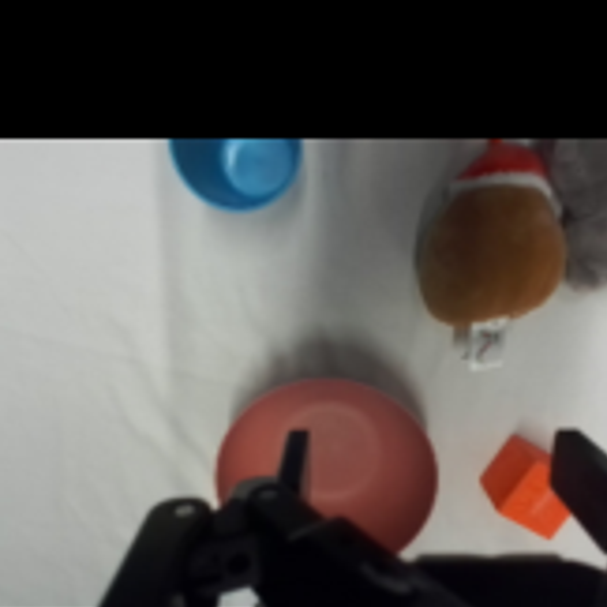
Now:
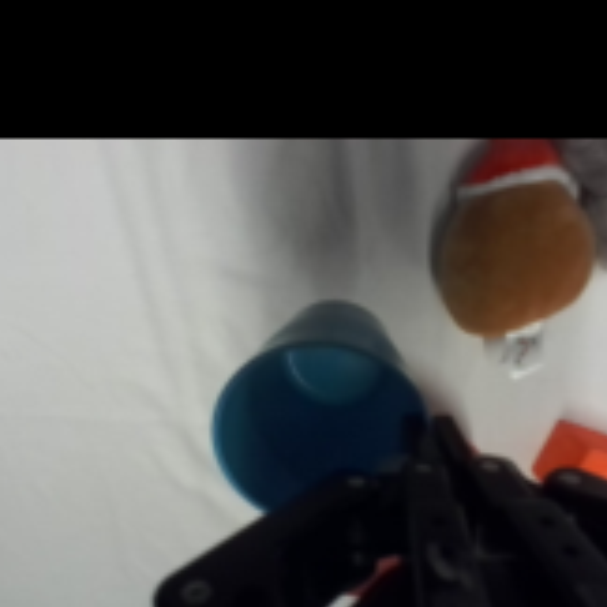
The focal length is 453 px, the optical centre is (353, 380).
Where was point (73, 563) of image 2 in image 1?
[5, 490]
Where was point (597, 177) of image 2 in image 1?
[577, 198]
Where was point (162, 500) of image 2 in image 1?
[112, 439]
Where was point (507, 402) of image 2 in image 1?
[466, 404]
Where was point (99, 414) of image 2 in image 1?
[67, 338]
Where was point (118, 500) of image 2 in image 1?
[66, 431]
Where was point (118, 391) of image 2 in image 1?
[91, 319]
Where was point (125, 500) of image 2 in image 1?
[74, 432]
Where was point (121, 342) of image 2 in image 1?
[105, 271]
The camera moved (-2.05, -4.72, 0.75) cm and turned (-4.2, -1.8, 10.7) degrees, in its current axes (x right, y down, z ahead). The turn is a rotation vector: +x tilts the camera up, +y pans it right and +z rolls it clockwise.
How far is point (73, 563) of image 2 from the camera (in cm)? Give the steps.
Match in image 1: (5, 490)
Lens distortion: small
Corrected for the turn = (5, 490) rotated by (4.2, 1.8, -10.7) degrees = (56, 512)
Parallax in y = 512 - 563 = -51 px
Pixels from centre = 512 - 380 = 132 px
Depth = (focal length * move down - pixels from centre * move ahead) / parallax = (453 * (-4.72) - 132 * 0.75) / (-51) = (-2138.16 - 99) / (-51) = -2237.16 / (-51) = 43.9 cm
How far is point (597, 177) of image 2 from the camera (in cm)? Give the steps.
Match in image 1: (577, 198)
Lens distortion: small
Corrected for the turn = (577, 198) rotated by (4.2, 1.8, -10.7) degrees = (560, 113)
Parallax in y = 113 - 177 = -64 px
Pixels from centre = 113 - 380 = -267 px
Depth = (focal length * move down - pixels from centre * move ahead) / parallax = (453 * (-4.72) - (-267) * 0.75) / (-64) = (-2138.16 - (-200.25)) / (-64) = -1937.91 / (-64) = 30.3 cm
